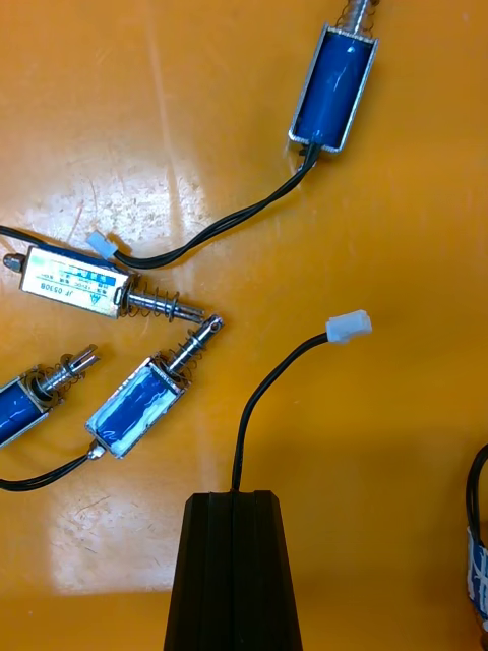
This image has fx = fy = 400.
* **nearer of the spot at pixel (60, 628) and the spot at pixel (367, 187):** The spot at pixel (367, 187).
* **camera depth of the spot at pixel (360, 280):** 12 cm.
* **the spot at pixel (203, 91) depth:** 12 cm.
